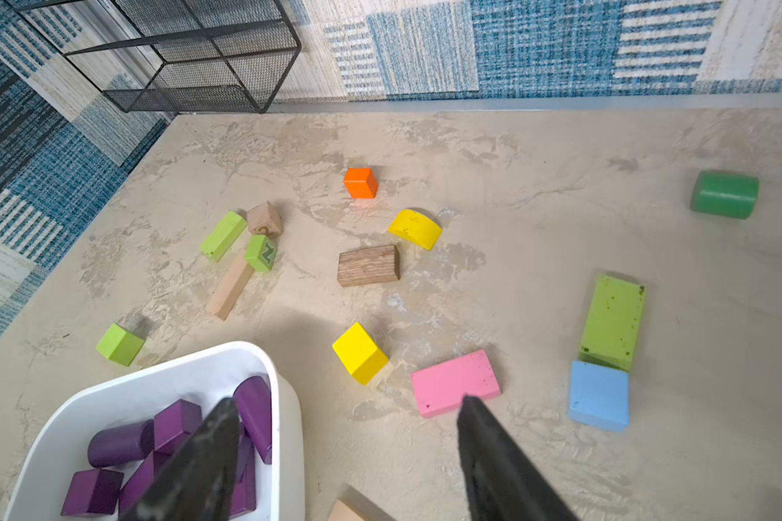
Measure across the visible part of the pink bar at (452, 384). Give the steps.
Real span ≈ 6.1 cm
Opposite edges: (415, 397), (493, 371)
Span in the image = √((493 − 415)² + (397 − 371)²) = 82 px
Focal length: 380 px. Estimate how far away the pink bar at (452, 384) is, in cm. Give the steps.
Distance from the camera = focal length × real span / span in the image = 380 × 6.1 / 82 = 28.3 cm
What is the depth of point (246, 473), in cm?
30.4
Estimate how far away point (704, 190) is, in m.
0.29
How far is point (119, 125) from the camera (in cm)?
74.8
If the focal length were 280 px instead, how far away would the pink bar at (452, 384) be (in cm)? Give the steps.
Distance from the camera = focal length × real span / span in the image = 280 × 6.1 / 82 = 20.8 cm
